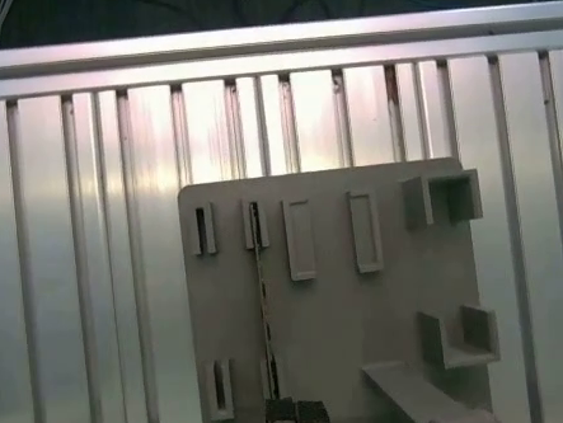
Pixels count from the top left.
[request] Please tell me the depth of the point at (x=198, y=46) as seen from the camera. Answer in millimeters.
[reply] 369mm
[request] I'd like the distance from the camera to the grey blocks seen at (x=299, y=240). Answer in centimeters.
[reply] 34.9cm
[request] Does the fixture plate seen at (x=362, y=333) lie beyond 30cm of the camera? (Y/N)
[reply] Y
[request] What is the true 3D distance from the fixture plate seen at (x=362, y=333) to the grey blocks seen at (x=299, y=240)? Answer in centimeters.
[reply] 8.1cm
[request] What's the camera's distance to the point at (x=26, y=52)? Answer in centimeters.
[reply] 35.7cm
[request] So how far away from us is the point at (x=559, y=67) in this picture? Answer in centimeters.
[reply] 39.1cm
